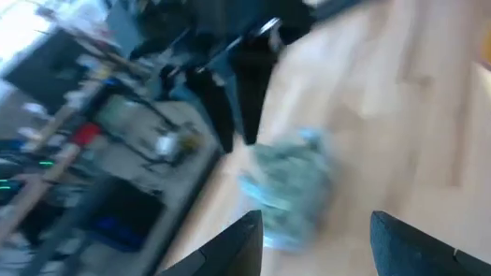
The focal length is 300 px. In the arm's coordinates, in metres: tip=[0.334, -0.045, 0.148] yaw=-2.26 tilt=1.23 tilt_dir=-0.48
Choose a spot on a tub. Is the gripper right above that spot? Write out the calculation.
Tub: pixel (289, 187)
Spot straight below the gripper: below the picture
Error right in the picture ≈ -0.080 m
Error up in the picture ≈ 0.154 m
Picture right, in the arm's axes = (cos(yaw), sin(yaw)) = (cos(-2.26), sin(-2.26)) = (-0.636, -0.772)
Picture up, in the arm's axes = (-sin(yaw), cos(yaw)) = (0.772, -0.636)
Move = error right × picture right + error up × picture up = -0.080 × (-0.636, -0.772) + 0.154 × (0.772, -0.636) = (0.170, -0.036) m
Target = tip + move = (0.334, -0.045) + (0.170, -0.036) = (0.504, -0.081) m
Distance to move = √(0.170² + (-0.036)²) = 0.174 m
Lined up (within 0.02 m)? 0.174 ≥ 0.02, so no
